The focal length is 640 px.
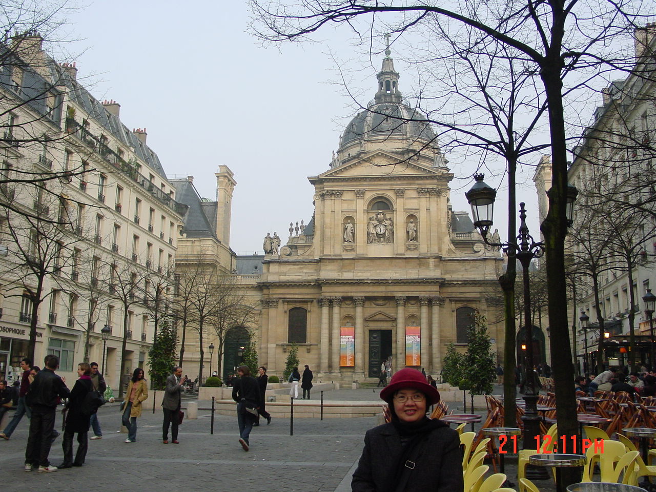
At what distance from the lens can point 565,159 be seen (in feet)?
23.2

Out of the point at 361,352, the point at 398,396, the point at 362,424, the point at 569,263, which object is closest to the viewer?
the point at 398,396

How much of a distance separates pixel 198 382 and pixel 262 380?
32.9 m

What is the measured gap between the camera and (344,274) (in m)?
51.3

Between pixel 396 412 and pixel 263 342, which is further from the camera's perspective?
pixel 263 342

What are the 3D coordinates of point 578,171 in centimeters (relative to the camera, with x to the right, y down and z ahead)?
(1671, -497, 4250)

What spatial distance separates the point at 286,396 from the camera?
28844 mm

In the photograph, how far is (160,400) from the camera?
84.4 feet

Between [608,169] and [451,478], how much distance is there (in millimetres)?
28640

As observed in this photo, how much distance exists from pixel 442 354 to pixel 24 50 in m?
42.4

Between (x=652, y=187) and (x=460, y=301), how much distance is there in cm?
3718

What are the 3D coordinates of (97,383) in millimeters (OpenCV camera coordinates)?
(-5505, 3269, 15219)

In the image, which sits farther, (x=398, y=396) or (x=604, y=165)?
(x=604, y=165)

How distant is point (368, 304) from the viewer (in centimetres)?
5144

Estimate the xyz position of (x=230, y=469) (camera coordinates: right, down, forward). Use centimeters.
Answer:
(-163, 373, 1065)

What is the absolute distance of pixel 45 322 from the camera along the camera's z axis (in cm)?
3186

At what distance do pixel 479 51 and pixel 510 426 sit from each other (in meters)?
6.13

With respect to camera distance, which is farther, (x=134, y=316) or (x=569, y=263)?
(x=134, y=316)

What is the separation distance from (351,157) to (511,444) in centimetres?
4289

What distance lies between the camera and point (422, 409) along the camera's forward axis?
3834 mm

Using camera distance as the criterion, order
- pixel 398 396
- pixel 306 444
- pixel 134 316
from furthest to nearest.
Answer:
pixel 134 316, pixel 306 444, pixel 398 396

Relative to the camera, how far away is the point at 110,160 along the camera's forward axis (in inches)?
1507

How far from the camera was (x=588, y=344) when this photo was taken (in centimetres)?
4591
